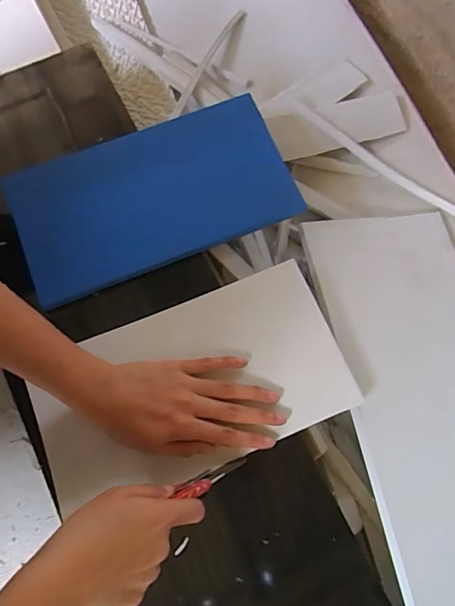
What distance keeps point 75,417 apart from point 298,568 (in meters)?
0.238

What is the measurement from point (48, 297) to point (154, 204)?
144mm

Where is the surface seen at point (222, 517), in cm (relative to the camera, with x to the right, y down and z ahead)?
(-0.5, 19.2, 39.9)

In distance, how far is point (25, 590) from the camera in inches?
10.01

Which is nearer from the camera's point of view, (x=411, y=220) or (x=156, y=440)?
(x=156, y=440)

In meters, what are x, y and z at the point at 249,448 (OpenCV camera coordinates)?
(0.020, 0.130, 0.397)

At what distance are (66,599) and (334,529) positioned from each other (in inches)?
9.35

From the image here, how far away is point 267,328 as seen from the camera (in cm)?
43.2

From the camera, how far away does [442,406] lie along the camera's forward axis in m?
0.461

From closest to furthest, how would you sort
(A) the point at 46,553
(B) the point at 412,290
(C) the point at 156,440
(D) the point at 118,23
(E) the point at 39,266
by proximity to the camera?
(A) the point at 46,553, (C) the point at 156,440, (E) the point at 39,266, (B) the point at 412,290, (D) the point at 118,23

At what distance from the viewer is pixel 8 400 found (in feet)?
1.561

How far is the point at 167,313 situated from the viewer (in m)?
0.430

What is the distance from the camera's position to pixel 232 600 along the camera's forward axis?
377 mm

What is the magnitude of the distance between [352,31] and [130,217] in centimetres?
43.4

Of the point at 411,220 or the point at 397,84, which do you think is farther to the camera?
the point at 397,84

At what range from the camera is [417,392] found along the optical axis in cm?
46.5

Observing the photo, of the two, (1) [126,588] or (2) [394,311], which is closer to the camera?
(1) [126,588]

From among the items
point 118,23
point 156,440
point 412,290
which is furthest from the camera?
point 118,23

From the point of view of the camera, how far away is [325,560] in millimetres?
390

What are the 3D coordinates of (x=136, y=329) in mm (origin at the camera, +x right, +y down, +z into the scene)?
(-88, 25, 425)

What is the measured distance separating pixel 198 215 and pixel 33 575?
336 millimetres

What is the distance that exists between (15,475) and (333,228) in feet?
1.422

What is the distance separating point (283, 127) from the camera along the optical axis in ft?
1.748
